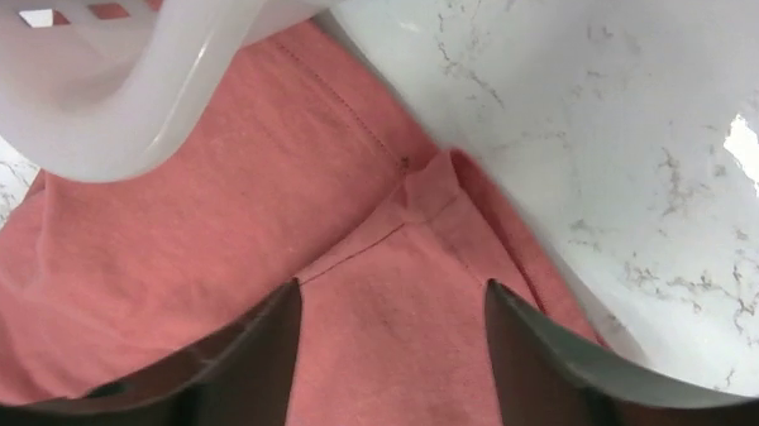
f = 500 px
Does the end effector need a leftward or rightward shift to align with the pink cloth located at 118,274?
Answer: left
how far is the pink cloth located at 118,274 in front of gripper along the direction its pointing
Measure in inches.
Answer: 3.2
